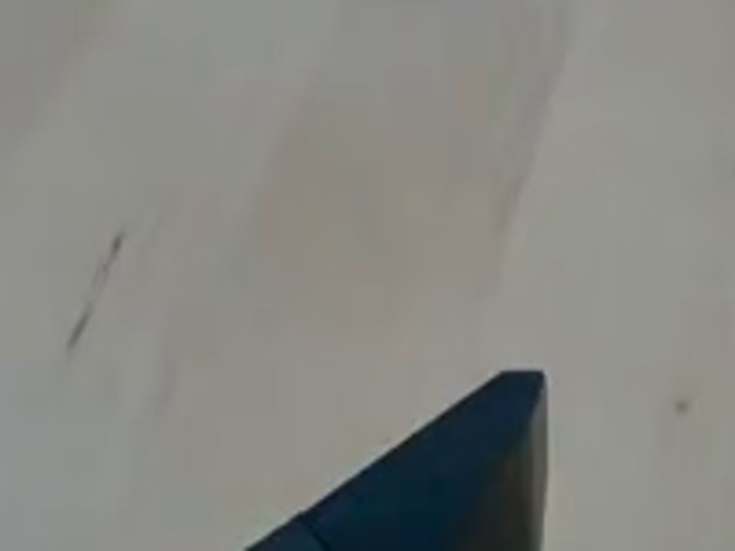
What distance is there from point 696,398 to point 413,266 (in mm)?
54

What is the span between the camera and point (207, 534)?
0.192m

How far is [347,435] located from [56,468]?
0.045 meters

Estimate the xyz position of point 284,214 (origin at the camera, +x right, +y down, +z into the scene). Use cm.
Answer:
(-1.3, -1.1, 21.8)

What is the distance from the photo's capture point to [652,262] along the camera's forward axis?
200mm

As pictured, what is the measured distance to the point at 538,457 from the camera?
9.5cm

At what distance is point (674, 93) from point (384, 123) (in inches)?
2.14

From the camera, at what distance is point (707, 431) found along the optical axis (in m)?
0.184

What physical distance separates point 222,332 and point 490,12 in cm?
8.1

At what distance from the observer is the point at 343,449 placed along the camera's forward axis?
7.65 inches

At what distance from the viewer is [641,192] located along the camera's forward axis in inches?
8.17

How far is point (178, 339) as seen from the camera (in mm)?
209

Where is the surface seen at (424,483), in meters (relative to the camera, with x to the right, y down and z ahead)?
(0.004, 0.014, 0.082)

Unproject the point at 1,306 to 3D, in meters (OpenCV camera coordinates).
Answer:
(-0.059, 0.005, 0.219)

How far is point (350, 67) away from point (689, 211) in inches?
2.81

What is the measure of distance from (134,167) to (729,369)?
0.371 feet

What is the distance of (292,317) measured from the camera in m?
0.208

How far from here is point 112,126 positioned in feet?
0.771
